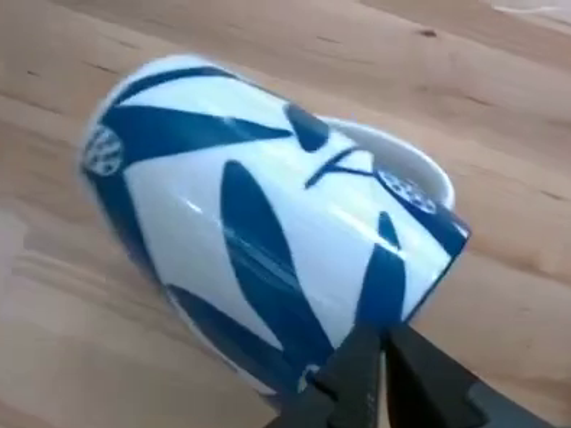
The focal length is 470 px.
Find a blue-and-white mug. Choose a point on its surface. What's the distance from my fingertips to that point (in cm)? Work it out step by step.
Where the fingertips would meet: at (382, 343), depth: about 10.9 cm
Blue-and-white mug: at (294, 245), depth: about 12.0 cm
Ahead = object depth - fingertip depth = 12.0 - 10.9 = 1.1 cm
Right of the fingertips: about -2.1 cm
Down from the fingertips: about -2.3 cm
Distance = sqrt(ahead^2 + right^2 + down^2) = sqrt(1.1^2 + (-2.1)^2 + (-2.3)^2) = 3.3 cm
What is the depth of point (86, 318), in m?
0.203
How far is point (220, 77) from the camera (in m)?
0.144
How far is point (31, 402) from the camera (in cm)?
20.0
